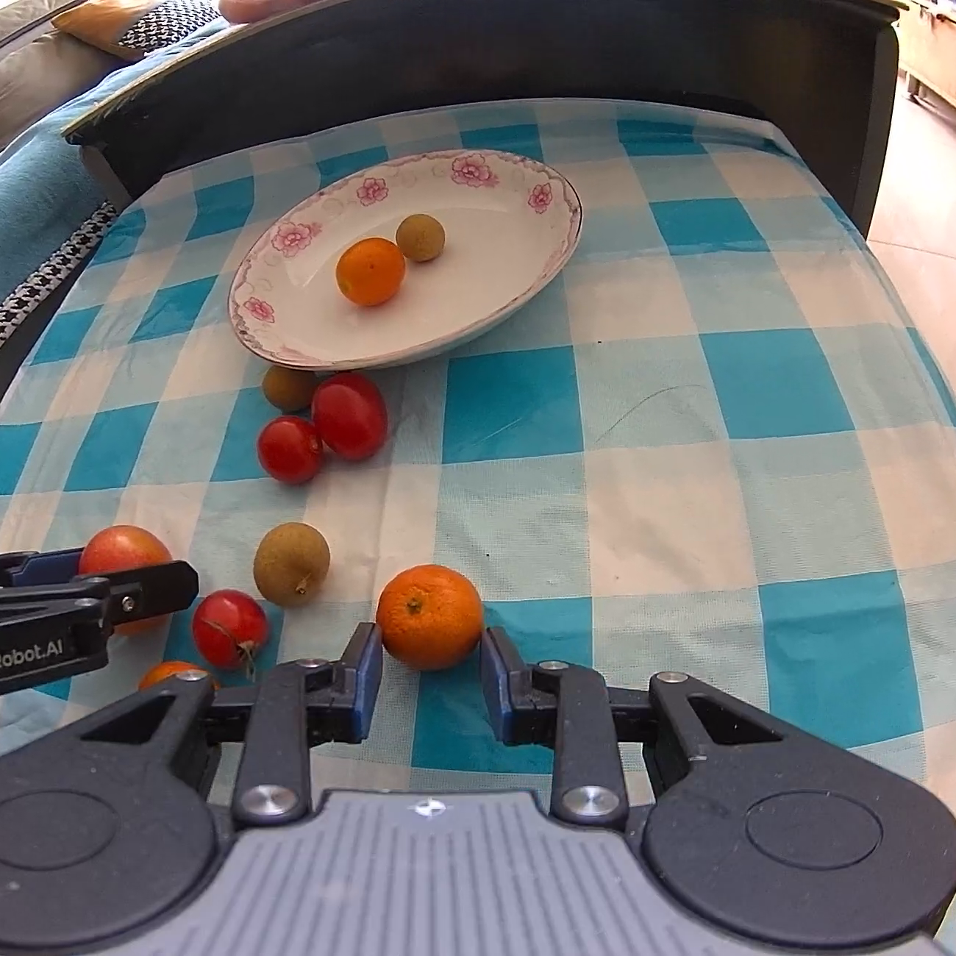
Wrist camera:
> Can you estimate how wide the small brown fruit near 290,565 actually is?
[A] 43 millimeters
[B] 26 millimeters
[B] 26 millimeters
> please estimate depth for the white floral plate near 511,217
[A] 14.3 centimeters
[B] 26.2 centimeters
[B] 26.2 centimeters
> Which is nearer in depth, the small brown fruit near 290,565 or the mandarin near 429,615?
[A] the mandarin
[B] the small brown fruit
[A] the mandarin
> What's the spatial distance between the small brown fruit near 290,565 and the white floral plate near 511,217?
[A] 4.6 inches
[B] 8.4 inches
[B] 8.4 inches
